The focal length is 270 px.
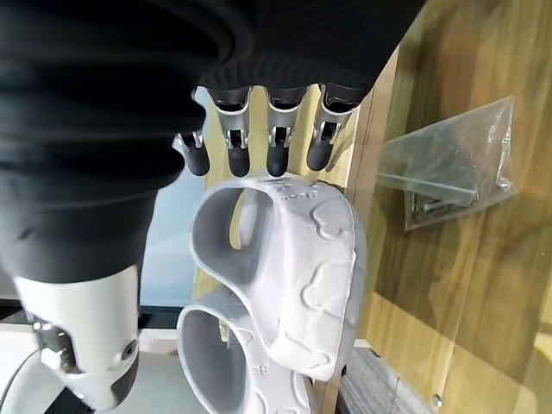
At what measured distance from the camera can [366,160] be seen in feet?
0.50

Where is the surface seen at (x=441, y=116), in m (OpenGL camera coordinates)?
(0.201, 0.118, -0.309)

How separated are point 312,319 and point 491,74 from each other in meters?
0.30

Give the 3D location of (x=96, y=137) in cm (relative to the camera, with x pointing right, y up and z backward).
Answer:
(-2.9, 1.4, -4.7)

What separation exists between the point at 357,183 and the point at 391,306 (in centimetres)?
28.7

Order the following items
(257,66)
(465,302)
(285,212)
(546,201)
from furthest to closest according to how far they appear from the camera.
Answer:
(465,302) → (546,201) → (285,212) → (257,66)

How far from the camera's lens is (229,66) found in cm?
6.4

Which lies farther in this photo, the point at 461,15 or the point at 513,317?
the point at 461,15

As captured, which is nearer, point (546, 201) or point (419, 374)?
point (546, 201)

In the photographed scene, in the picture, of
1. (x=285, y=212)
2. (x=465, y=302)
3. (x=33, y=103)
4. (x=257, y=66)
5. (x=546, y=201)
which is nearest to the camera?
(x=33, y=103)

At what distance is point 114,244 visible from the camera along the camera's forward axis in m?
0.06

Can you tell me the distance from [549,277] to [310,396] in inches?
8.01

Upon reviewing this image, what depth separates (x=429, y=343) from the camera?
0.31 metres

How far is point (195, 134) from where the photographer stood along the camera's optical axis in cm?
13.1

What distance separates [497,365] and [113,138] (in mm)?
329

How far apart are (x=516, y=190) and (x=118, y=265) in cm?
29.9

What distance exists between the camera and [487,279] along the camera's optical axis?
0.817 feet

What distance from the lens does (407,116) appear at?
1.174 ft

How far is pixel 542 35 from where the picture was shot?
0.713ft

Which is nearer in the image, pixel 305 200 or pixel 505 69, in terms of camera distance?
pixel 305 200

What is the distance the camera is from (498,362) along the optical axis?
0.771ft

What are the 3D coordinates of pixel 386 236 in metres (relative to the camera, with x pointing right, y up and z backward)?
(0.176, -0.024, -0.387)
